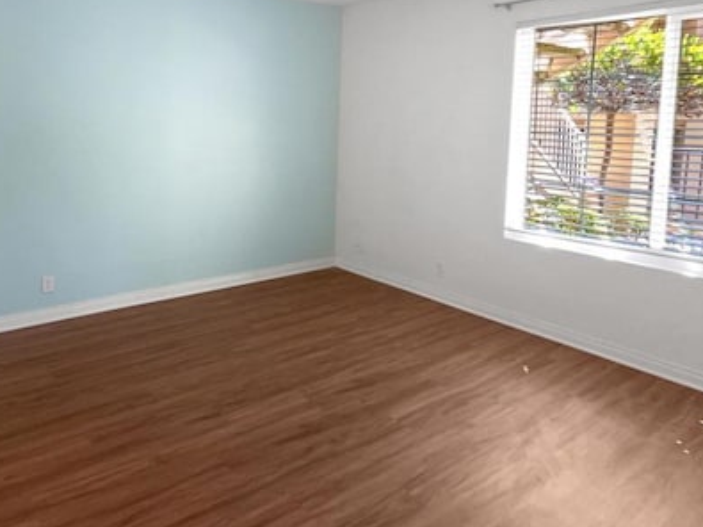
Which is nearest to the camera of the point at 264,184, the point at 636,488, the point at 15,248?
the point at 636,488

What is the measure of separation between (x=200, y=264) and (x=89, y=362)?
1.70m

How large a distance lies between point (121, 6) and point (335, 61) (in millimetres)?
2164

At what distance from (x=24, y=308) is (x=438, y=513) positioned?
324 cm

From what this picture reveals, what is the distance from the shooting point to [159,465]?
252 centimetres

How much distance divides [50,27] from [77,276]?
177cm

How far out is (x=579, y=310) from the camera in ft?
14.1

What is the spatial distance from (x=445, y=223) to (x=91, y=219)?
282 centimetres

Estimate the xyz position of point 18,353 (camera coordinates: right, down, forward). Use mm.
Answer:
(-2108, 571, 3634)

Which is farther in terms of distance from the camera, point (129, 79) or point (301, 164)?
point (301, 164)

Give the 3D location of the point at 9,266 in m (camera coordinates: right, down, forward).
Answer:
(-2.37, 0.02, 3.98)

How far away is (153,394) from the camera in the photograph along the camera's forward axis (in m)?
3.18

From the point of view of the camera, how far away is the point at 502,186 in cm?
465

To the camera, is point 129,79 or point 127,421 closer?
point 127,421

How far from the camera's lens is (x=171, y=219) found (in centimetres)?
485

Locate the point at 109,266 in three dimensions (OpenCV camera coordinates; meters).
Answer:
(-1.88, 0.02, 4.53)

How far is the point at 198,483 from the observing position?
242cm

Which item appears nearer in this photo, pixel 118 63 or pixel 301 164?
pixel 118 63

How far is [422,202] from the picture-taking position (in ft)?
17.3

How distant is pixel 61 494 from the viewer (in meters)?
2.28

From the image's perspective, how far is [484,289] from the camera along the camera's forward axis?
4.88 meters

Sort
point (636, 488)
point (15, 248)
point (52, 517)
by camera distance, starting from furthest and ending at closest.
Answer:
point (15, 248), point (636, 488), point (52, 517)

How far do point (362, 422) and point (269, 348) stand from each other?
112 cm
